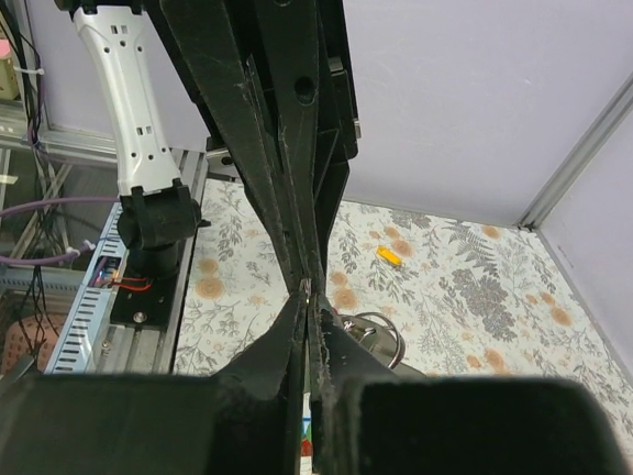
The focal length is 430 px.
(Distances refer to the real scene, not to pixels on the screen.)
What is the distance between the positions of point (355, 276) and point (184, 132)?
41.5 cm

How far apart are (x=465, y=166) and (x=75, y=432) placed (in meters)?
0.931

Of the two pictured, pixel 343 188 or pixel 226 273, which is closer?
pixel 343 188

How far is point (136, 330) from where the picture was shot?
0.526 meters

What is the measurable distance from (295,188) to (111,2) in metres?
0.416

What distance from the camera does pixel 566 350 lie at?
69.9 cm

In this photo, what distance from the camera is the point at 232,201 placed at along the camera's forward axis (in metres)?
0.747

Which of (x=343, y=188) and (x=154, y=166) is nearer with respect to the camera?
(x=343, y=188)

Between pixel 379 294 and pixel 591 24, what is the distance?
0.563m

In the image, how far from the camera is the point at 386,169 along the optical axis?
884 mm

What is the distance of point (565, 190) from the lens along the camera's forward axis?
3.001ft

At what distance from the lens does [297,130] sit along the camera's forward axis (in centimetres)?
15.4

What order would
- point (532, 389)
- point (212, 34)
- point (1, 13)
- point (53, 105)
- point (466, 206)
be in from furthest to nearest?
point (466, 206)
point (53, 105)
point (1, 13)
point (212, 34)
point (532, 389)

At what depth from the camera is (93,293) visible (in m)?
0.545

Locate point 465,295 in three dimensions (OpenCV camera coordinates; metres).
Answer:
(0.253, 0.098, 0.732)

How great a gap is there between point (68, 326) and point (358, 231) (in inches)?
18.77

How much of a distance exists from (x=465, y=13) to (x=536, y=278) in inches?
19.22

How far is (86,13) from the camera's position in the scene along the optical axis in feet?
1.415

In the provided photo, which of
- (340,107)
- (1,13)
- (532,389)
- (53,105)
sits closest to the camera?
(532,389)

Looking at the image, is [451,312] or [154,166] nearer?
[154,166]

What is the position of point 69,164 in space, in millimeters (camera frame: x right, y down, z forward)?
(-433, -128, 746)

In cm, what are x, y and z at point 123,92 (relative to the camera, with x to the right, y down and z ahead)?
(-20.7, -15.5, 45.9)

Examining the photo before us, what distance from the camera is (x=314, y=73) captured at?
0.485 ft
